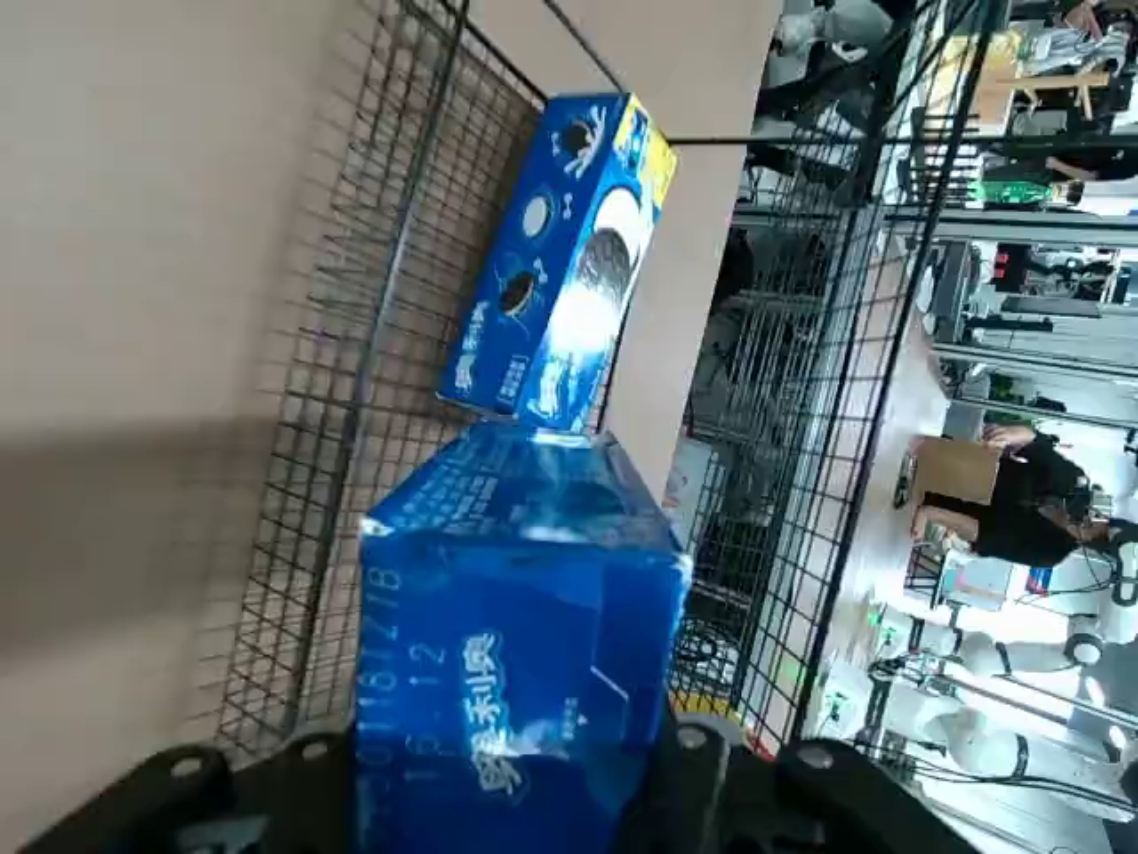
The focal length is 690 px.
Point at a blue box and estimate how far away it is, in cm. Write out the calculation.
Pixel: (560, 269)
Edges: (514, 413), (615, 92)
Apparent size = √((615 − 514)² + (413 − 92)²) = 337 px
Real size ≈ 16.8 cm
Depth = focal length × real size ÷ apparent size = 690 × 16.8 ÷ 337 = 34.4 cm
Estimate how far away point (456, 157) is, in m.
0.337
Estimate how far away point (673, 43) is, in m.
0.482
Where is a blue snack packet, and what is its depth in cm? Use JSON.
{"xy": [505, 641], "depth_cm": 8.9}
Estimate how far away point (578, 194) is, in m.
0.335
